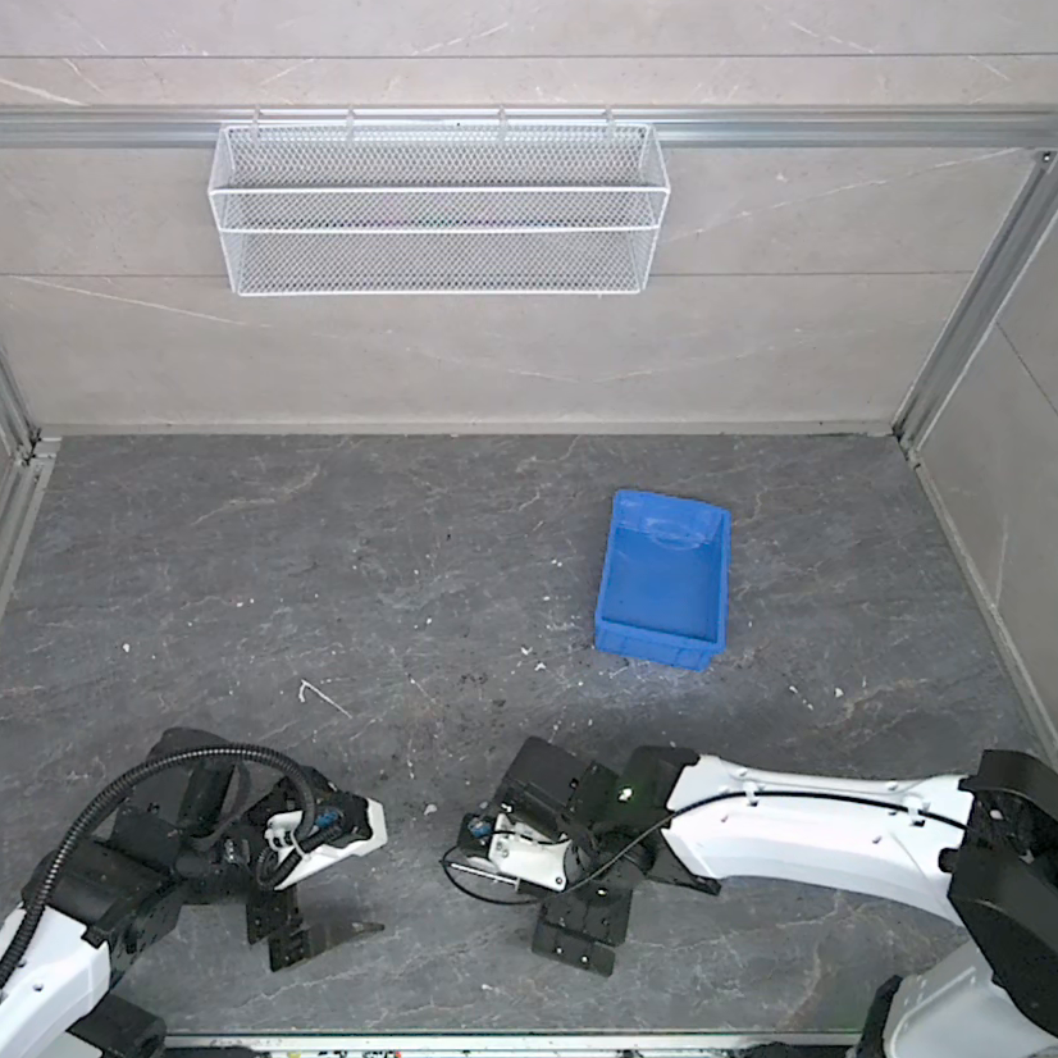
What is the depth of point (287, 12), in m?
0.865
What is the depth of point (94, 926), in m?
0.558
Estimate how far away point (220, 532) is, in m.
1.133
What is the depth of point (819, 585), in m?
1.089
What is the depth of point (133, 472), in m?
1.193
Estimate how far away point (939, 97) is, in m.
0.937
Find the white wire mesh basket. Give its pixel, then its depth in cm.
(290, 226), 95.9 cm
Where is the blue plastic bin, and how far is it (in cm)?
(664, 561), 109.9 cm
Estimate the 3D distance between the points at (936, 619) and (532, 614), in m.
0.458
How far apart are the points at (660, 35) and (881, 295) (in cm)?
44.0
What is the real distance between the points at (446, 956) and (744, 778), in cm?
37.5
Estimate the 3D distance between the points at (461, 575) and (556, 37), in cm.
56.9
